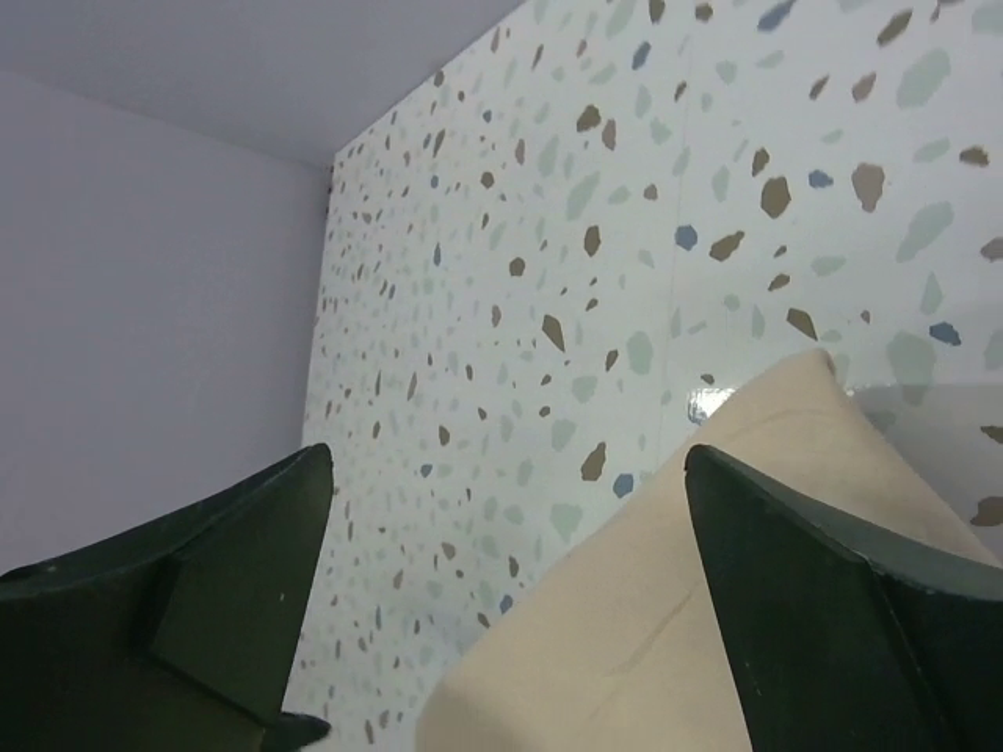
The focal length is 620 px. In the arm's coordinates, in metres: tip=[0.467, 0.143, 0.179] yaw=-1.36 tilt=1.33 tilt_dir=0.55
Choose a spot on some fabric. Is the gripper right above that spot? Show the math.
Fabric: pixel (607, 661)
Going straight down, the gripper lands at: (836, 497)
Gap right in the picture ≈ -0.061 m
Gap up in the picture ≈ -0.061 m
Picture right, in the arm's axes = (cos(yaw), sin(yaw)) = (cos(-1.36), sin(-1.36)) = (0.209, -0.978)
Picture up, in the arm's axes = (-sin(yaw), cos(yaw)) = (0.978, 0.209)
Move = gap right * picture right + gap up * picture up = -0.061 * (0.209, -0.978) + (-0.061) * (0.978, 0.209) = (-0.072, 0.047) m
Goal = tip + move = (0.467, 0.143) + (-0.072, 0.047) = (0.395, 0.190) m
Distance to move = sqrt((-0.072)^2 + 0.047^2) = 0.086 m
Lined up (within 0.02 m)? 0.086 >= 0.02, so no
